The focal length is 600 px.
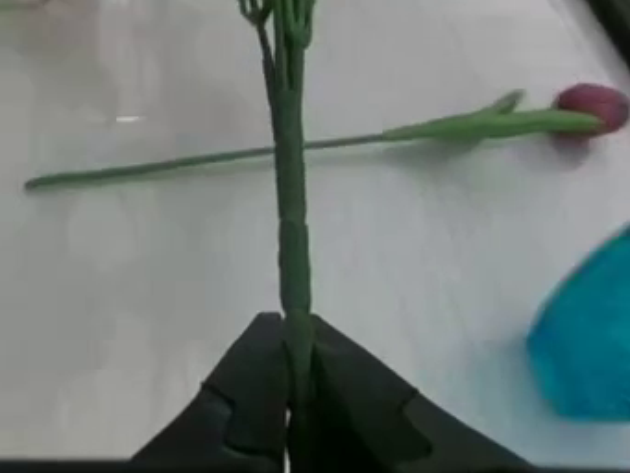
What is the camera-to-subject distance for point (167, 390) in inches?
9.10

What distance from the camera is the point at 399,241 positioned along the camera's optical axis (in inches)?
11.98

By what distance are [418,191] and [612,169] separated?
0.445 ft

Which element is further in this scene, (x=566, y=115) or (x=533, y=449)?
(x=566, y=115)

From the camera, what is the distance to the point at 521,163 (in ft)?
1.179

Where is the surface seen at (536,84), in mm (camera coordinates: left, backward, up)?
(-139, -400, 97)

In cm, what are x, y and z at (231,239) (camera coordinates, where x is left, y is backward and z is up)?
(3.9, -27.4, -0.1)

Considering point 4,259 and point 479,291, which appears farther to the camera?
point 479,291

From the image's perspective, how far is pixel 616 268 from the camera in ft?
0.774

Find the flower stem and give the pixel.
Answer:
(289, 248)

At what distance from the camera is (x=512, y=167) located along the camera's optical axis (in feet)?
1.167

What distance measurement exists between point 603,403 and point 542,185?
0.456 feet

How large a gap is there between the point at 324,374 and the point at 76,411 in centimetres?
16.9

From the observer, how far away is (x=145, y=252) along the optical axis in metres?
0.256

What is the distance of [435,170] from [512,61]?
12.0 cm

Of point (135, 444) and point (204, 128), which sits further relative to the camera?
point (204, 128)

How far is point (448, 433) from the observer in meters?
0.066

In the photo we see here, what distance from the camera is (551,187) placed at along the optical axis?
358 millimetres
